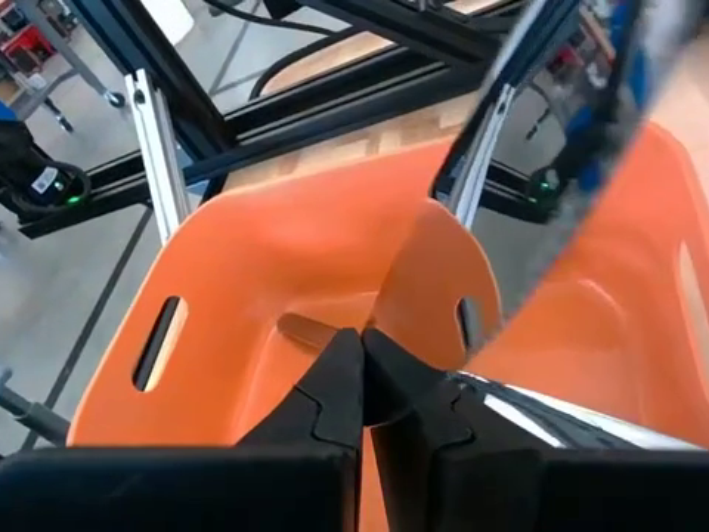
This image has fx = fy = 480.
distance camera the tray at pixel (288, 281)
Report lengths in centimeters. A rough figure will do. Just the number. 26
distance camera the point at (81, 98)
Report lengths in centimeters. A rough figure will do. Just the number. 389
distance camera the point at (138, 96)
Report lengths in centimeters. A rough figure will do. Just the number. 36
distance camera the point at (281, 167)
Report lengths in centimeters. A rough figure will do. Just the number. 39
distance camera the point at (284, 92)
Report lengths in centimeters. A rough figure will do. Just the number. 42
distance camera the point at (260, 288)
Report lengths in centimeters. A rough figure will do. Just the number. 26
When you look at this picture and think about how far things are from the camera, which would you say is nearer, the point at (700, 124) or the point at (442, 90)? point at (700, 124)
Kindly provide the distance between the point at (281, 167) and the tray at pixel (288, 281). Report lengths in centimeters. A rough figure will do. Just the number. 16
